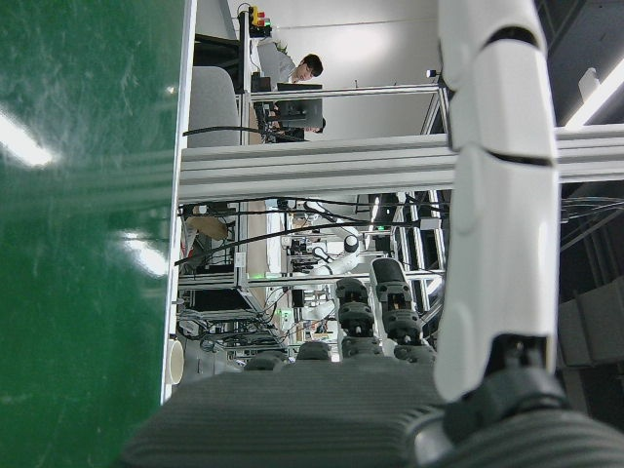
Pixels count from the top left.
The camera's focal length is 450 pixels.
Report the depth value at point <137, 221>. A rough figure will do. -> 30 cm.
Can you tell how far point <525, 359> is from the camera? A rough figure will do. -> 7 cm.
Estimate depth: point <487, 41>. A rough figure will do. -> 8 cm.
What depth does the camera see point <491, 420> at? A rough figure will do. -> 7 cm.
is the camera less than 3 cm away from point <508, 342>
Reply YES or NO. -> NO.
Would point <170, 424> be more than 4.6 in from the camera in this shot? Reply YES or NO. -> NO.
